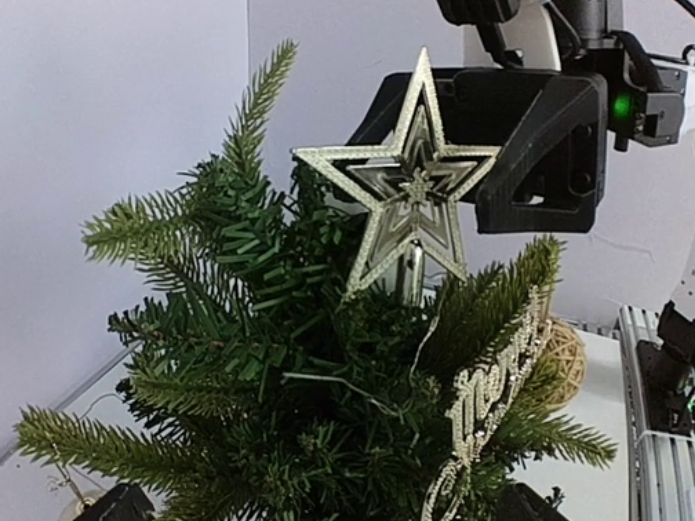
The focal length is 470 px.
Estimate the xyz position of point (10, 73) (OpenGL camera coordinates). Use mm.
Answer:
(-355, 203, -383)

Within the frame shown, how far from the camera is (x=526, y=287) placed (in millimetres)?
181

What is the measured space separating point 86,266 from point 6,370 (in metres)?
0.18

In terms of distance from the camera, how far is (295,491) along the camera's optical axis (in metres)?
0.14

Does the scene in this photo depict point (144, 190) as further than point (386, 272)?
Yes

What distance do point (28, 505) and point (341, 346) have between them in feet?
1.59

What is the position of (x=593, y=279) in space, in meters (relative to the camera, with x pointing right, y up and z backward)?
(0.441, -0.031, -0.763)

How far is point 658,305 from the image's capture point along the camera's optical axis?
735 mm

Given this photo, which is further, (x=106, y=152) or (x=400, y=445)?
(x=106, y=152)

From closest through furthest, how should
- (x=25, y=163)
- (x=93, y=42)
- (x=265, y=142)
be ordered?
(x=25, y=163) < (x=93, y=42) < (x=265, y=142)

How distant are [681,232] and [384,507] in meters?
0.77

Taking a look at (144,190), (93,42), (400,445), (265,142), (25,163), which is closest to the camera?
(400,445)

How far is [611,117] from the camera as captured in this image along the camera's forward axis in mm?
263

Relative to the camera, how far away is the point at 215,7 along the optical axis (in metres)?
0.67

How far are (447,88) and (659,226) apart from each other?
66.5 cm

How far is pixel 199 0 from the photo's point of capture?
631mm

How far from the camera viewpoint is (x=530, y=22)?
193 millimetres

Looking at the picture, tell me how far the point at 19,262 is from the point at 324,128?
551 mm

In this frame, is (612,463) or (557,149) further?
(612,463)

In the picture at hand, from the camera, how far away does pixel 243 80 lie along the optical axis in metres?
0.81

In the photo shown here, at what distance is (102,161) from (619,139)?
0.57 metres

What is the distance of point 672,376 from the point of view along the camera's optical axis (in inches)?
21.77

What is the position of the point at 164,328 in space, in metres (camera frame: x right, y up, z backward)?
(-0.058, -0.022, -0.141)
